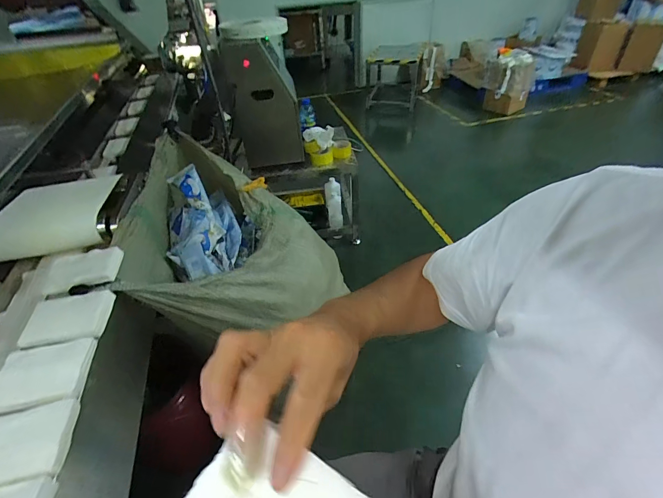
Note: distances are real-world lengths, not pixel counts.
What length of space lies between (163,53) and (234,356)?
1.647m

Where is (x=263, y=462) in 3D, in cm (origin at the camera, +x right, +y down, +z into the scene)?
(-4.3, 13.4, 22.1)

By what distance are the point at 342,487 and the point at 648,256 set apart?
237 mm

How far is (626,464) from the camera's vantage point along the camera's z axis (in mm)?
174

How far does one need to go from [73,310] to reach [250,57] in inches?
42.09

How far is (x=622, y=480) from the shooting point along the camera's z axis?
175 mm

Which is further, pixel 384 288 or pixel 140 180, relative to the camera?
pixel 140 180

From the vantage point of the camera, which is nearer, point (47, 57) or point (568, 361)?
point (568, 361)

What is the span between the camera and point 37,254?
2.103ft

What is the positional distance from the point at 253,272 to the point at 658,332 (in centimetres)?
65.6

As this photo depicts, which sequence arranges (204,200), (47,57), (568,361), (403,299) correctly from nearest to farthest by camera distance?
1. (568,361)
2. (403,299)
3. (47,57)
4. (204,200)

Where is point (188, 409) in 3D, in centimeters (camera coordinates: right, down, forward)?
(-41.8, 46.9, 102.5)

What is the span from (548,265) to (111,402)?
2.362 ft

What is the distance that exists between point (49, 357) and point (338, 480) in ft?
1.282

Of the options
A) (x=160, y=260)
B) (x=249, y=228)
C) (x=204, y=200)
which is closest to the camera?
(x=160, y=260)

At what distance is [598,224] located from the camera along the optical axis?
23.6 cm

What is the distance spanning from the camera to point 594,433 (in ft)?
0.630

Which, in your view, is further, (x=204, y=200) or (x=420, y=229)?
(x=420, y=229)

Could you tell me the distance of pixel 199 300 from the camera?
642mm

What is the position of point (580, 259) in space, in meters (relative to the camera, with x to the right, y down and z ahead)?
(0.170, 0.007, 0.239)

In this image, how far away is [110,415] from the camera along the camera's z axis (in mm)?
629

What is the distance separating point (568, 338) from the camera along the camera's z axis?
22.7 centimetres

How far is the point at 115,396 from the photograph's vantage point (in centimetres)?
63.4
